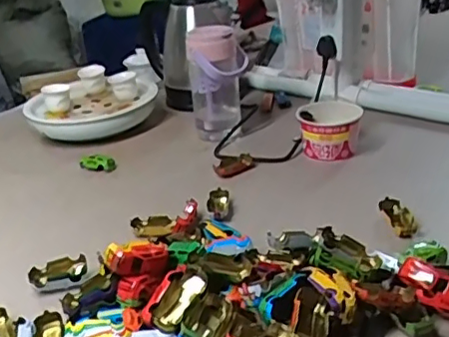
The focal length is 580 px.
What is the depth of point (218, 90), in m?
0.876
